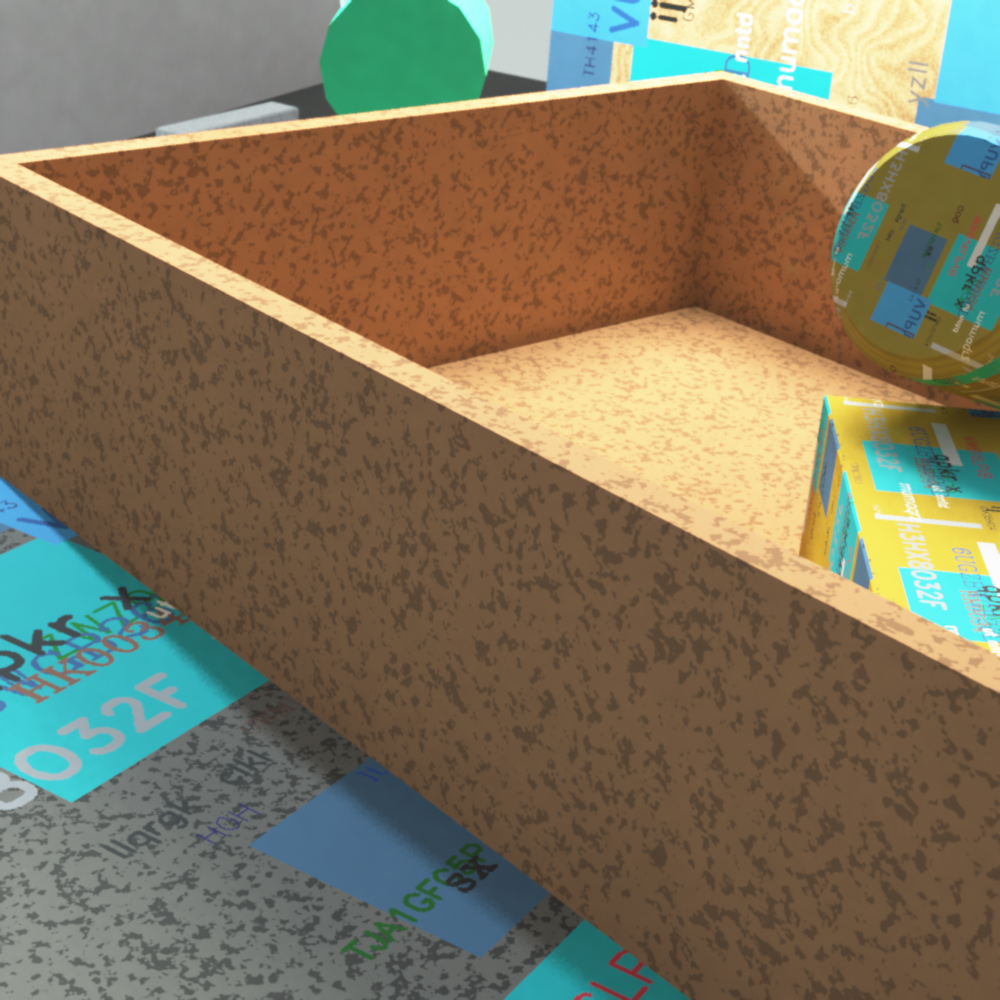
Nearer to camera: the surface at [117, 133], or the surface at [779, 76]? The surface at [779, 76].
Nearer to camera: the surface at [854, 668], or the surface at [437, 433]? The surface at [854, 668].
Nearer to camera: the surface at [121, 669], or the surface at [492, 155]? The surface at [121, 669].
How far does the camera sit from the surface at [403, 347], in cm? ~79.8 cm.
